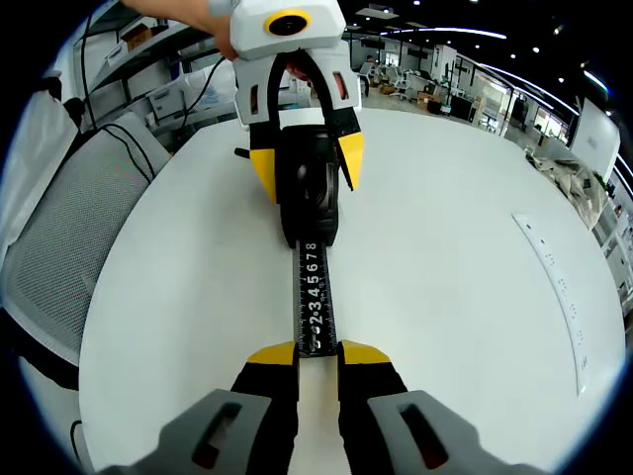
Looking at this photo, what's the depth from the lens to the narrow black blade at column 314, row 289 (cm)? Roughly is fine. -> 14 cm
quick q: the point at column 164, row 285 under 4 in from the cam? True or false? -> false
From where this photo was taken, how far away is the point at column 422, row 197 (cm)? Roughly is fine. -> 22 cm
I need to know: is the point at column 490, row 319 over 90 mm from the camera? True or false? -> true
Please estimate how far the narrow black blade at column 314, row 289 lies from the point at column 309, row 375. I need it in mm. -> 57 mm
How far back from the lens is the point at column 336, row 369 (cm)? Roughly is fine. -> 11 cm
